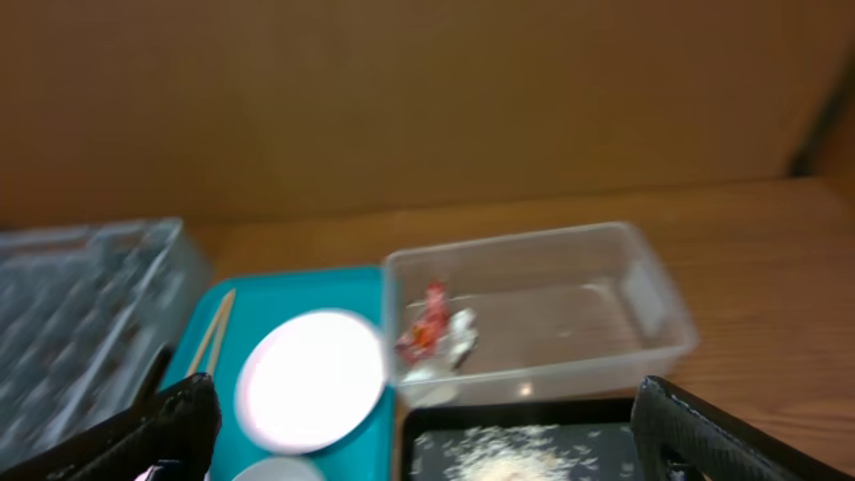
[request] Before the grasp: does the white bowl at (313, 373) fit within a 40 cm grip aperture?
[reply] yes
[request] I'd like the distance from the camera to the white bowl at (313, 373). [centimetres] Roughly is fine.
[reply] 55 cm, roughly.
